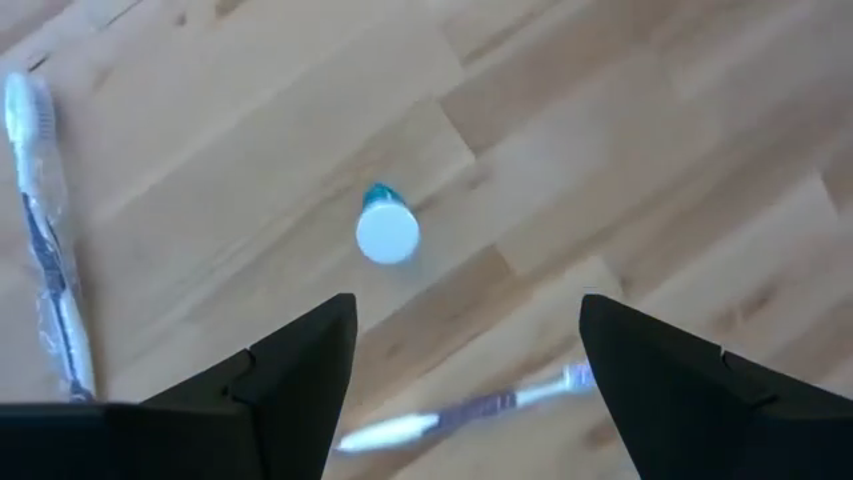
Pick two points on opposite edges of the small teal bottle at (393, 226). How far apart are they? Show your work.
Physical size ~ 2.2 cm
Endpoints: (359, 218), (420, 233)
Apparent size = sqrt((420 - 359)**2 + (233 - 218)**2) = 63 px
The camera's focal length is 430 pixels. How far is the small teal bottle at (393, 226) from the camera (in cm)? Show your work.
Distance = focal length * physical size / apparent size = 430 * 2.2 / 63 = 15.0 cm
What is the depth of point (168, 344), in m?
0.24
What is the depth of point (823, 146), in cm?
26.4
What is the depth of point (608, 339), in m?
0.09
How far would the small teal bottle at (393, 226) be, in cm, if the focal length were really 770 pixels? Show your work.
Distance = focal length * physical size / apparent size = 770 * 2.2 / 63 = 26.9 cm
